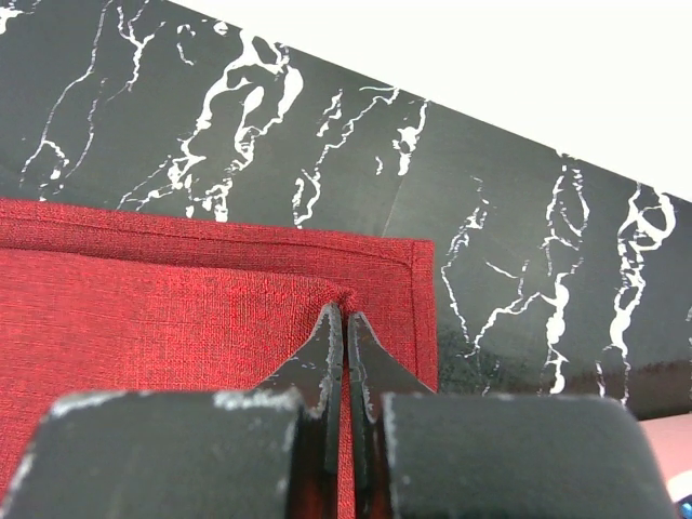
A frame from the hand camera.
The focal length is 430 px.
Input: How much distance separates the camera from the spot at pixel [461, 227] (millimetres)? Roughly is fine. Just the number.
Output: 206
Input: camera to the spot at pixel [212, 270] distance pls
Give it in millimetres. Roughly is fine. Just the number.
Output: 181
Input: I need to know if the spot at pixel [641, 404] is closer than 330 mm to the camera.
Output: Yes.
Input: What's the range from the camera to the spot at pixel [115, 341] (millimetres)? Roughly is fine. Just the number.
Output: 176
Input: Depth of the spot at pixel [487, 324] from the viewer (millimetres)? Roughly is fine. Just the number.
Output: 199
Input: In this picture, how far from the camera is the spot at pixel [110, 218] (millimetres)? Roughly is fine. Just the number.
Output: 185
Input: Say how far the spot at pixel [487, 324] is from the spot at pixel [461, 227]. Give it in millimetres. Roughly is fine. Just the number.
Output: 48
